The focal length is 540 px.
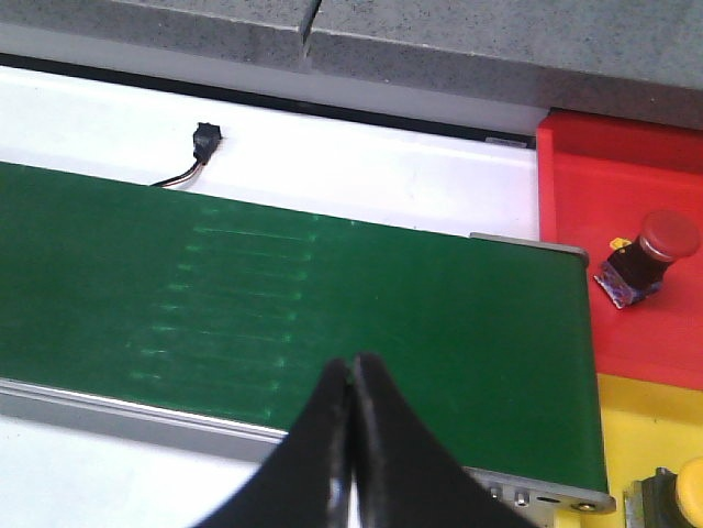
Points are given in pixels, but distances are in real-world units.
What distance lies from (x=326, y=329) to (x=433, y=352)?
6.3 cm

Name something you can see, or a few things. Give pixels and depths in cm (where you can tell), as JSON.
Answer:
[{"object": "red button", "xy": [650, 253], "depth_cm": 36.6}, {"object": "yellow tray", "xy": [643, 430], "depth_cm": 36.2}, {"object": "wire", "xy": [203, 139]}, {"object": "red tray", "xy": [615, 177], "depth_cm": 49.9}, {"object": "yellow button", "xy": [687, 493], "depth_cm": 27.0}]

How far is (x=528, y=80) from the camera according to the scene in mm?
450

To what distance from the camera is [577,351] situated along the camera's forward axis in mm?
319

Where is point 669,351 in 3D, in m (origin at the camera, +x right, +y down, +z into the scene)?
(0.233, 0.072, 0.395)

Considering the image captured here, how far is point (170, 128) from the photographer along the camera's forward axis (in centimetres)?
51.1

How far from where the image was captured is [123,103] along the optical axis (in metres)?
0.528

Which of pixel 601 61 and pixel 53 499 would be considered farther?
pixel 601 61

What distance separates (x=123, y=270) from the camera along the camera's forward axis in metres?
0.337

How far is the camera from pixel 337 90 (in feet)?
1.679

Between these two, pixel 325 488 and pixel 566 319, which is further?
pixel 566 319

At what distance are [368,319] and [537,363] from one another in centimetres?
10.0

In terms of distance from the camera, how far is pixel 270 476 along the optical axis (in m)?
0.071

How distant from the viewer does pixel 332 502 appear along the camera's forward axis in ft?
0.213

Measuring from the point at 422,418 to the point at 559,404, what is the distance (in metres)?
0.077

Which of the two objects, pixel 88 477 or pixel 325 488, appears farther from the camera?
pixel 88 477

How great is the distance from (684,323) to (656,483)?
5.98 inches

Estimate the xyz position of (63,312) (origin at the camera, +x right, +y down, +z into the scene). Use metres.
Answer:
(-0.166, 0.036, 0.318)
